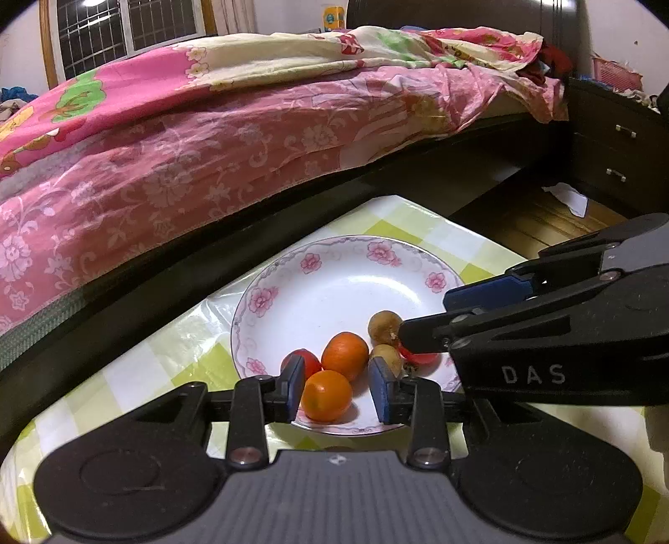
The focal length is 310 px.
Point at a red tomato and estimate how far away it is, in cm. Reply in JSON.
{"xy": [312, 365], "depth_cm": 20.4}
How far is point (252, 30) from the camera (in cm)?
192.4
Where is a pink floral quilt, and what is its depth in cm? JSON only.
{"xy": [96, 188], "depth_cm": 19.4}
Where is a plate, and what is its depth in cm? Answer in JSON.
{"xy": [326, 288], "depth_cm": 28.2}
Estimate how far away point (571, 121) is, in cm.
85.1
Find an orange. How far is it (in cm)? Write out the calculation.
Position in the image: (328, 393)
Opposite edges: (321, 422), (333, 371)
Span in the image = sqrt((333 - 321)^2 + (422 - 371)^2) = 52 px
Physical span ≈ 3.2 cm
Distance = focal length * physical span / span in the image = 310 * 3.2 / 52 = 19.1 cm
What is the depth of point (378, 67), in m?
0.369
